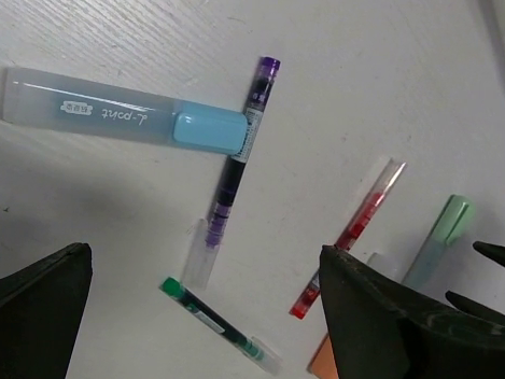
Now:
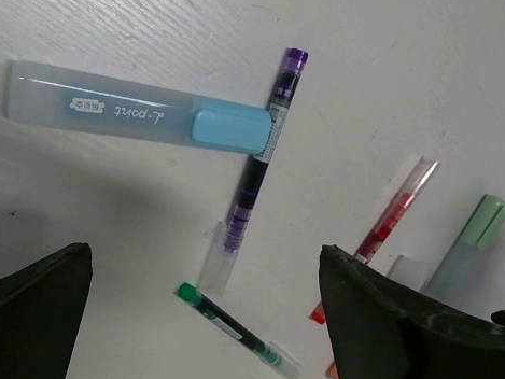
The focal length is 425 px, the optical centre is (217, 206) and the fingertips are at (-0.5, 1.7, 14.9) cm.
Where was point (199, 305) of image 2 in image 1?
[183, 299]
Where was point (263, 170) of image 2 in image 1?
[241, 170]
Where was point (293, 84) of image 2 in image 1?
[267, 90]
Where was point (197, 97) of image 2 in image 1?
[177, 101]
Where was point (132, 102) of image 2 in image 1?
[118, 106]
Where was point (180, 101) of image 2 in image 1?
[162, 105]
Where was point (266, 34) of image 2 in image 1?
[241, 44]
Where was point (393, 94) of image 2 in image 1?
[361, 99]
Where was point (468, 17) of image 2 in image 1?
[428, 29]
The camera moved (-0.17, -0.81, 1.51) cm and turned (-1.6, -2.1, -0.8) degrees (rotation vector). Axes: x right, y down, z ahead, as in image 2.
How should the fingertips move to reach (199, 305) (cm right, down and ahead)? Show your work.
In image 1: (183, 299)
Lens distortion: small
Without the rotation = (183, 299) rotated by (1.6, 2.1, 0.8) degrees = (198, 286)
Parallax in y = 286 - 305 = -19 px
Pixels from centre = 286 - 206 = 80 px
Depth = (focal length * move down - pixels from centre * move ahead) / parallax = (425 * (-0.81) - 80 * 1.51) / (-19) = (-344.25 - 120.8) / (-19) = -465.05 / (-19) = 24.5 cm
Right of the camera = (x - centre x) * depth / focal length = (199 - 217) * 24.5 / 425 = -1.0 cm
Down from the camera = (y - centre y) * depth / focal length = (305 - 206) * 24.5 / 425 = 5.7 cm
Offset = (right, down, depth) - fingertips = (-1.0, 5.7, 24.5) - (-0.5, 1.7, 14.9) = (-0.5, 4.0, 9.6) cm
Between the fingers? no
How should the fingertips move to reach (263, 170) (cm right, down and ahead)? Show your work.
In image 1: (241, 170)
Lens distortion: small
Without the rotation = (241, 170) rotated by (1.6, 2.1, 0.8) degrees = (257, 158)
Parallax in y = 158 - 170 = -12 px
Pixels from centre = 158 - 206 = -48 px
Depth = (focal length * move down - pixels from centre * move ahead) / parallax = (425 * (-0.81) - (-48) * 1.51) / (-12) = (-344.25 - (-72.48)) / (-12) = -271.77 / (-12) = 22.6 cm
Right of the camera = (x - centre x) * depth / focal length = (263 - 217) * 22.6 / 425 = 2.4 cm
Down from the camera = (y - centre y) * depth / focal length = (170 - 206) * 22.6 / 425 = -1.9 cm
Offset = (right, down, depth) - fingertips = (2.4, -1.9, 22.6) - (-0.5, 1.7, 14.9) = (2.9, -3.6, 7.7) cm
Between the fingers? no
